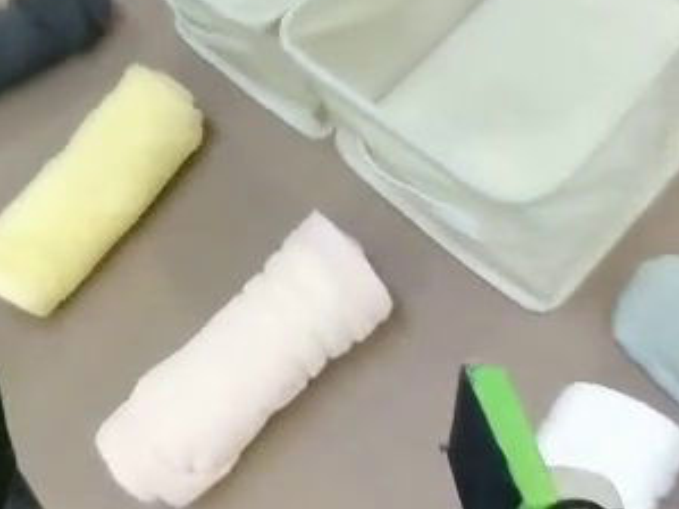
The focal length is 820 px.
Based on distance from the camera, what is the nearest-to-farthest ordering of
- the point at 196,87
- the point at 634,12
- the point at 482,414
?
the point at 482,414, the point at 634,12, the point at 196,87

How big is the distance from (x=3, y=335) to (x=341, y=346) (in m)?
0.312

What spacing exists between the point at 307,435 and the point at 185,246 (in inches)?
7.35

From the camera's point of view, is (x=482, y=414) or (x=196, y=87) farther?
(x=196, y=87)

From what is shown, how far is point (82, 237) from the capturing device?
2.014 feet

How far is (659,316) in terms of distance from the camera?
472 mm

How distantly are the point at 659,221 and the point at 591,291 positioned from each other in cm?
6.9

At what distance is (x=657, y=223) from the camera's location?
1.762ft

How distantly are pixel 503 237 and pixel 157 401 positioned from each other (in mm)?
234

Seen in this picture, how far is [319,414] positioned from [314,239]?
0.121 metres

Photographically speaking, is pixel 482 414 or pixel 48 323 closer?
pixel 482 414

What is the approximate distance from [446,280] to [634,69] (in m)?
0.214

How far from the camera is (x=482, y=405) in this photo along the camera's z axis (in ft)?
0.419

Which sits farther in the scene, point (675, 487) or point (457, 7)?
point (457, 7)

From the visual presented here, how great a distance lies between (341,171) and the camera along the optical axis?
62.7 cm

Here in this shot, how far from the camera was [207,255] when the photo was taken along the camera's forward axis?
0.631 metres

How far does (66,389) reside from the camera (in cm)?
61.8

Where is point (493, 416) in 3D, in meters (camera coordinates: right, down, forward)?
(0.024, 0.025, 0.125)

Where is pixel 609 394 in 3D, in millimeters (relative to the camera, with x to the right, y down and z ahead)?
(149, 78, 432)

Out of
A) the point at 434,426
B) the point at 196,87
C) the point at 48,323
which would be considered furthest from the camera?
the point at 196,87

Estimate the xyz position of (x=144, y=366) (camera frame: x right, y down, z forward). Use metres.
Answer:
(-0.146, 0.087, 0.609)

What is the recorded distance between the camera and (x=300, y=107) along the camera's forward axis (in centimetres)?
63.8

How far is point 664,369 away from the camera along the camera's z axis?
1.560 ft
